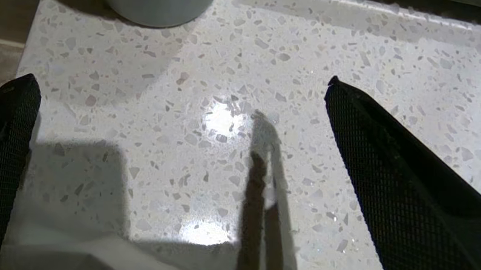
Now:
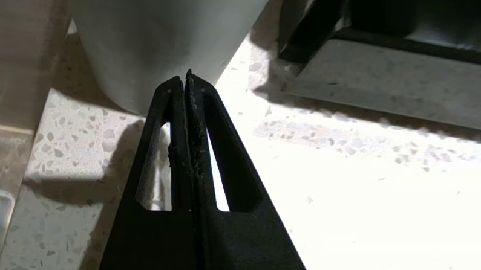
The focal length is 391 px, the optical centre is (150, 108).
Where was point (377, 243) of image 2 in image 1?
hidden
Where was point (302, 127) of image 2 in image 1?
out of view
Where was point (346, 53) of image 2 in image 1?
out of view
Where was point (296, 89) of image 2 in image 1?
out of view
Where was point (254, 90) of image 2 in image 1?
out of view
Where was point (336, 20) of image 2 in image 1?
out of view
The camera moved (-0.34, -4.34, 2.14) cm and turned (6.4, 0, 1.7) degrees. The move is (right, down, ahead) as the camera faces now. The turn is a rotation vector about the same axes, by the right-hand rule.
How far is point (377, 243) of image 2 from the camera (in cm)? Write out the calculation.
Match in image 1: hidden, so can't triangulate
Depth by eye ≈ 15.3 cm
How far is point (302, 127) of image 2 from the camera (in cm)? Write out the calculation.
Match in image 1: out of view, so can't triangulate
Depth by eye ≈ 17.3 cm
